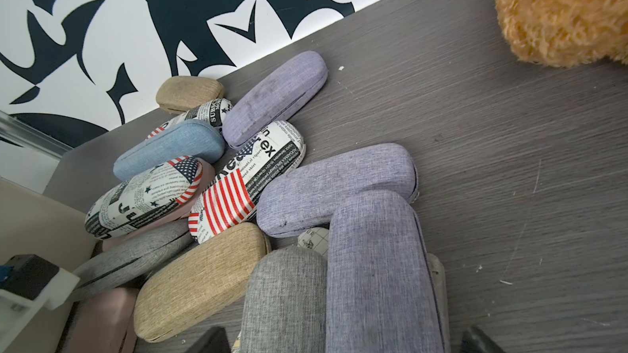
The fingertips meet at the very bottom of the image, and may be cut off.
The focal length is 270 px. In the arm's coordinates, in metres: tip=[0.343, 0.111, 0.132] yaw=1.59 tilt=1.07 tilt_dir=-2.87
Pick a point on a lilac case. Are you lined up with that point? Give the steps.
Lilac case: pixel (376, 296)
Where the gripper would land, going straight down: (392, 345)
Error right in the image: about -0.007 m
Error up in the image: about 0.022 m
Image right, in the arm's axes = (cos(yaw), sin(yaw)) = (cos(1.59), sin(1.59)) = (-0.019, 1.000)
Image up, in the arm's axes = (-sin(yaw), cos(yaw)) = (-1.000, -0.019)
Move = error right * image right + error up * image up = -0.007 * (-0.019, 1.000) + 0.022 * (-1.000, -0.019) = (-0.022, -0.007) m
Goal = tip + move = (0.343, 0.111) + (-0.022, -0.007) = (0.321, 0.104) m
Length of the move = sqrt((-0.022)^2 + (-0.007)^2) = 0.023 m
Lined up (within 0.02 m)? 0.023 >= 0.02, so no
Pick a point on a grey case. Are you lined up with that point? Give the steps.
Grey case: pixel (286, 317)
Where the gripper would land, going straight down: (392, 345)
Error right in the image: about -0.064 m
Error up in the image: about 0.015 m
Image right, in the arm's axes = (cos(yaw), sin(yaw)) = (cos(1.59), sin(1.59)) = (-0.019, 1.000)
Image up, in the arm's axes = (-sin(yaw), cos(yaw)) = (-1.000, -0.019)
Move = error right * image right + error up * image up = -0.064 * (-0.019, 1.000) + 0.015 * (-1.000, -0.019) = (-0.014, -0.064) m
Goal = tip + move = (0.343, 0.111) + (-0.014, -0.064) = (0.329, 0.047) m
Length of the move = sqrt((-0.014)^2 + (-0.064)^2) = 0.066 m
Lined up (within 0.02 m)? 0.066 >= 0.02, so no
